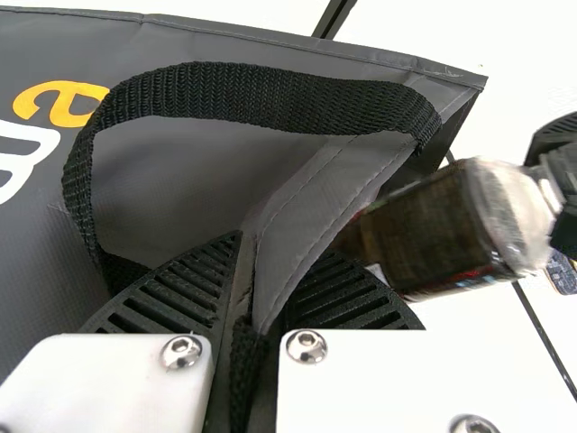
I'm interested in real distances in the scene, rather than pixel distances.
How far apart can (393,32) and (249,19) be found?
245 millimetres

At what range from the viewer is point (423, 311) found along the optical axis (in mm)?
436

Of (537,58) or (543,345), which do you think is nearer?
(543,345)

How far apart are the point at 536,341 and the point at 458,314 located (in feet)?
0.48

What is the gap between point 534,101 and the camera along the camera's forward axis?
0.72m

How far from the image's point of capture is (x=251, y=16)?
15.71 inches

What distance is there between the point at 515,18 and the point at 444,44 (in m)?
0.14

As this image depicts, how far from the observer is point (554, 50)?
0.67 metres

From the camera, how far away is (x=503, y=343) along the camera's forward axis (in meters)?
0.47

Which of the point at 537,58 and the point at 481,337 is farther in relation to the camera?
the point at 537,58

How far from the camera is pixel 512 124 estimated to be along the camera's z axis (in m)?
0.68

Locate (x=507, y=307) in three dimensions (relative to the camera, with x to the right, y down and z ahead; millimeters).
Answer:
(311, 137, 495)

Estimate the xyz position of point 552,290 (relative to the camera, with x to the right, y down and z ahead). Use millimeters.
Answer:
(416, 126, 548)

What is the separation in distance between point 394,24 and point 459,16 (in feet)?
0.43

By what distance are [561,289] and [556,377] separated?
0.14 metres

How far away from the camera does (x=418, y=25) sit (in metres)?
0.54

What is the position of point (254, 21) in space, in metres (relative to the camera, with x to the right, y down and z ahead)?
(-0.039, -0.222, 0.408)

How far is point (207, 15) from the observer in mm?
375

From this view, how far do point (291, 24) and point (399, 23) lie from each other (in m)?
0.18

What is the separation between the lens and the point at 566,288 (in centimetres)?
53.7

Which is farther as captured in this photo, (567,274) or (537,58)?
(537,58)
